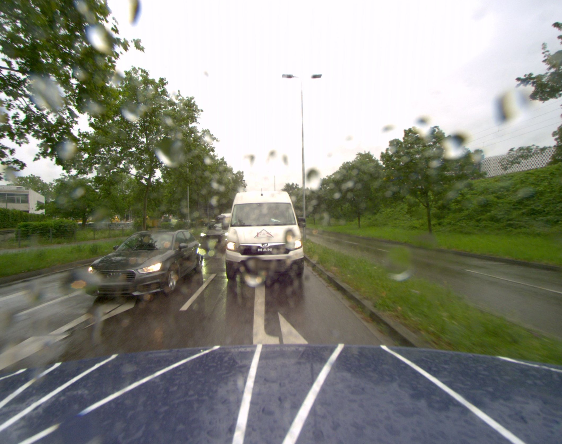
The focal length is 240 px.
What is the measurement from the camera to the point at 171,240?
228 inches

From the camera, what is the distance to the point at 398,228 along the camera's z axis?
1127 inches

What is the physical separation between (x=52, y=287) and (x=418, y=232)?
2471 centimetres

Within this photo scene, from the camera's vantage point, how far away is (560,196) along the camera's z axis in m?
19.1

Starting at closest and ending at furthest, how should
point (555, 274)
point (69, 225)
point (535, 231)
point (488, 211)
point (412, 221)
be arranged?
1. point (555, 274)
2. point (535, 231)
3. point (69, 225)
4. point (488, 211)
5. point (412, 221)

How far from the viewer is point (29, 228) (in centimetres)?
1778

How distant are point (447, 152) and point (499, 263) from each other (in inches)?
531

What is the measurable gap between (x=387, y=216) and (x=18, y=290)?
41162 millimetres

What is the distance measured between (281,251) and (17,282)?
8.07 metres

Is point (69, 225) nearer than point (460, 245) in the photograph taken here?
No

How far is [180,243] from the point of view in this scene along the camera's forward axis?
20.5 ft

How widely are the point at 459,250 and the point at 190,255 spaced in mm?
13263

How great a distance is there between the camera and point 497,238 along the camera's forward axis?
55.5ft

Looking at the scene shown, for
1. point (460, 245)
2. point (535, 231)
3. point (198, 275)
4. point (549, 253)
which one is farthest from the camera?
point (535, 231)

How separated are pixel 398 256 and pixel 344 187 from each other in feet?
72.6

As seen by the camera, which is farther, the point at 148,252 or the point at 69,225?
the point at 69,225

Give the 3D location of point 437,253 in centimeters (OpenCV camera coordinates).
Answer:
(849, 174, 1416)

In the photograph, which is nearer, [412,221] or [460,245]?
[460,245]

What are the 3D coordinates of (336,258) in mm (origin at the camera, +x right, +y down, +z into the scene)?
(1894, 1297, 8726)

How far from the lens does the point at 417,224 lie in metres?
28.1

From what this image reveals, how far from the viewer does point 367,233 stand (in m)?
25.5

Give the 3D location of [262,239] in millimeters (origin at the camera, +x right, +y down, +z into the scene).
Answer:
(-473, 431, 5779)

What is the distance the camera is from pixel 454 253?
510 inches
